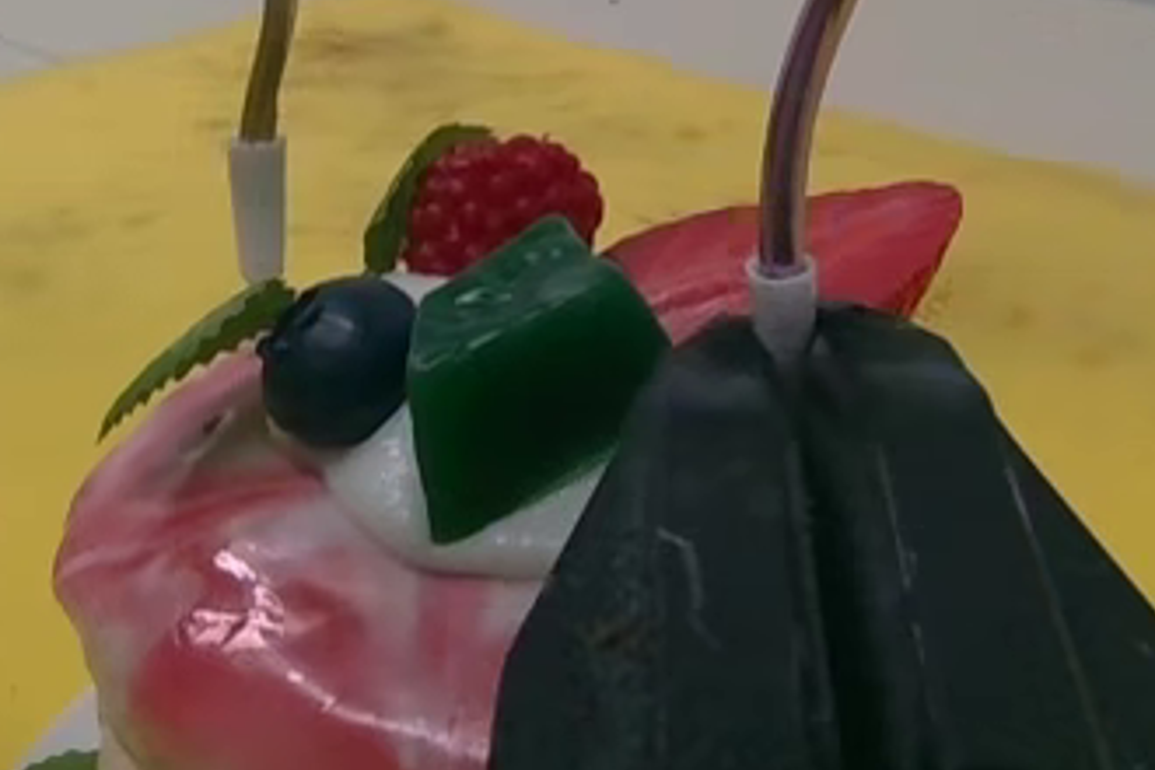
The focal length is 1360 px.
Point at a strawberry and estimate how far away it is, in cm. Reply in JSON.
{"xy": [467, 190], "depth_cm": 12.7}
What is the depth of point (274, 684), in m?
0.099
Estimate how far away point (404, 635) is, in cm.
9.9
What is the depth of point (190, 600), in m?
0.105
